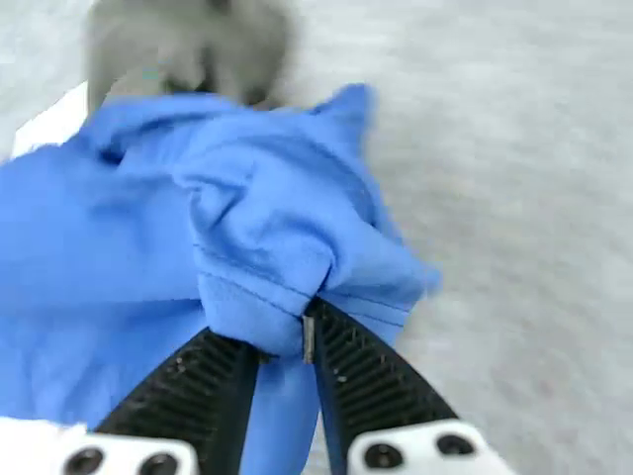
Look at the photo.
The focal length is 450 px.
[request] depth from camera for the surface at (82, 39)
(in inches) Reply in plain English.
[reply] From the viewpoint of this photo, the surface at (82, 39) is 11.0 inches away.
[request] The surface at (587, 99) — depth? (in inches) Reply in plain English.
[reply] From where the picture was taken, the surface at (587, 99) is about 11.3 inches away.
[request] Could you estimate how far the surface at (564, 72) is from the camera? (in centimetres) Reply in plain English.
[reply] Seen from the camera, the surface at (564, 72) lies at a depth of 28.6 centimetres.
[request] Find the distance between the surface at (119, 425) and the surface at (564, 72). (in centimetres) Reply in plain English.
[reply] In the real scene, the surface at (119, 425) and the surface at (564, 72) are separated by 31.5 centimetres, point to point.
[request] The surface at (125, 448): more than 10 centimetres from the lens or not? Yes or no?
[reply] No.
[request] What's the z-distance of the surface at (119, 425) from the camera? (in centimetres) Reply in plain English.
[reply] The surface at (119, 425) lies at roughly 8.1 centimetres from the camera.
